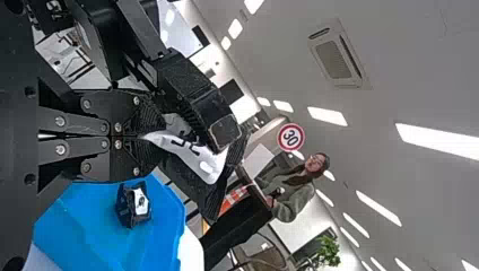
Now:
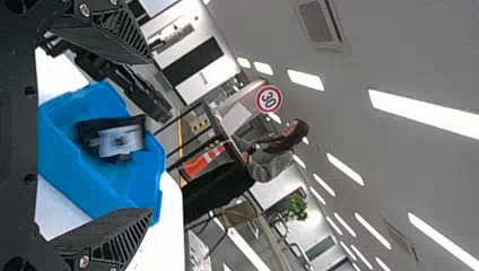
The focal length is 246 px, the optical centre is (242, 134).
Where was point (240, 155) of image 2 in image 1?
[263, 198]
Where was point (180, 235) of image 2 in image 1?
out of view
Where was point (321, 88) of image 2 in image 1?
[344, 123]
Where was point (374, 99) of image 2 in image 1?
[402, 133]
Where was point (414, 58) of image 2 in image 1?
[442, 89]
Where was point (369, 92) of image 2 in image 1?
[397, 125]
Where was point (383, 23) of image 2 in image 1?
[404, 57]
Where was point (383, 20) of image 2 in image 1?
[403, 55]
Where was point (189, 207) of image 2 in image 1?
[211, 256]
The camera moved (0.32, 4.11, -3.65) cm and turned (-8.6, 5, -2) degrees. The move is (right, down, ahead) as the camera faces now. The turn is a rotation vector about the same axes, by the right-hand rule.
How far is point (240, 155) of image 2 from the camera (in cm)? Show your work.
Same point in image 1: (263, 198)
Lens distortion: small
Corrected for the turn = (263, 198) rotated by (8.6, -5, 2) degrees = (240, 160)
Disparity in y = 160 − 155 = 5 px, too small to triangulate
Estimated depth ≈ 188.7 cm
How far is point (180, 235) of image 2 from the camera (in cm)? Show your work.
Same point in image 1: out of view, so can't triangulate
Estimated depth ≈ 61.9 cm
